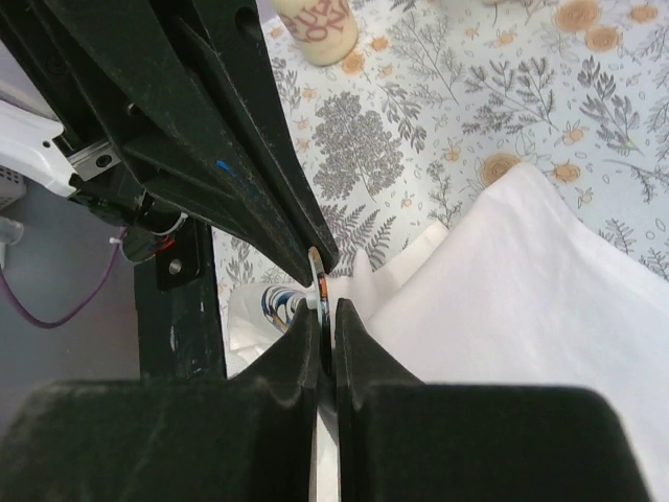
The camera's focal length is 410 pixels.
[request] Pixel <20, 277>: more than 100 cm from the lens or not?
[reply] no
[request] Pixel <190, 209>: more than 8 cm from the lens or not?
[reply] yes
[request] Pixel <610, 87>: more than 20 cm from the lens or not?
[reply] yes
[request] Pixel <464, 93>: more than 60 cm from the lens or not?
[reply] no
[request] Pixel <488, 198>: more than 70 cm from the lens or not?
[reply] no
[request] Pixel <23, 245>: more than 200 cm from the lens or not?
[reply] no
